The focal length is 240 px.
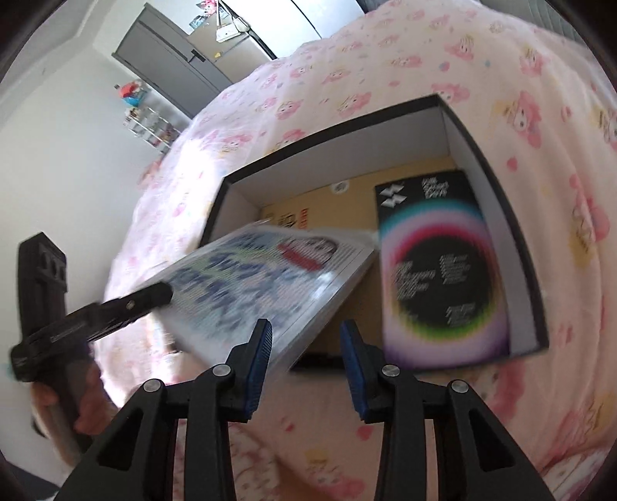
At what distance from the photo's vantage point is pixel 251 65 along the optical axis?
1.335 metres

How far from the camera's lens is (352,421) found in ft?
0.645

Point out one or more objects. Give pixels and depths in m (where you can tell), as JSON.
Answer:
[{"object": "small cluttered shelf", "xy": [150, 123], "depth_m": 1.718}, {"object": "white wall", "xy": [58, 147]}, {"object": "pink cartoon-print bedspread", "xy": [386, 58]}, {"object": "grey wardrobe", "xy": [170, 66]}, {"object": "box", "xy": [498, 216], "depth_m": 0.126}]

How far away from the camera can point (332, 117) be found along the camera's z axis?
0.391m

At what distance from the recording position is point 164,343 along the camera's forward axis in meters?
0.397

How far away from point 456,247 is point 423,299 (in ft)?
0.169

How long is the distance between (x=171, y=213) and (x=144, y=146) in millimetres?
1970

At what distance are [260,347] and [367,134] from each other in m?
0.234

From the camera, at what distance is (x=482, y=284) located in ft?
0.477

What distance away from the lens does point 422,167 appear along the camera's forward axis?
23.4 cm

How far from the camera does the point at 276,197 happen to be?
32.5 centimetres

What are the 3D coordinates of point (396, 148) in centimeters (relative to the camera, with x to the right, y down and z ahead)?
(10.0, -13.1, 23.3)

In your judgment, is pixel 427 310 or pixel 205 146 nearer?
pixel 427 310

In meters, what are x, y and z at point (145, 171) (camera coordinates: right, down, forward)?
(-1.534, -0.891, 1.771)

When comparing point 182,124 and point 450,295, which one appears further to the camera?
point 182,124

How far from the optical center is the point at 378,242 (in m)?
0.215

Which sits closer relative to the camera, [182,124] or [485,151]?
[485,151]

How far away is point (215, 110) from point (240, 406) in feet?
3.709
